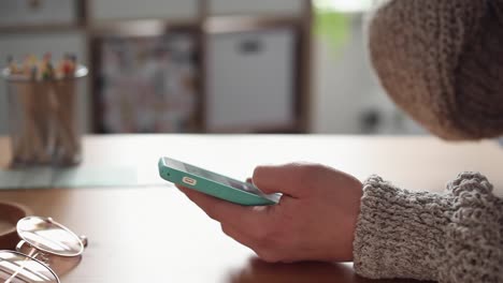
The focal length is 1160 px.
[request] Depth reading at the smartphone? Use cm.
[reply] 94.4
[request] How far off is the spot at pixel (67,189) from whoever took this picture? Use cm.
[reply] 115.7
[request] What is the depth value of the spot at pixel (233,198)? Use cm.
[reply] 95.5
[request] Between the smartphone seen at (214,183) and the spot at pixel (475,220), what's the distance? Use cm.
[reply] 21.1
